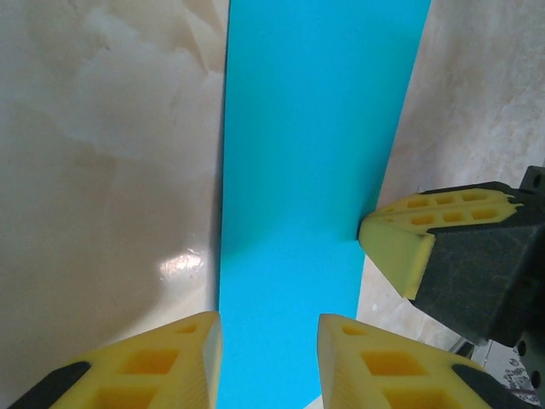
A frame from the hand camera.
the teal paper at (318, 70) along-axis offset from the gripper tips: 5.8cm.
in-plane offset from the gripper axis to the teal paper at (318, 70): Right: 1.7cm and up: 6.4cm.
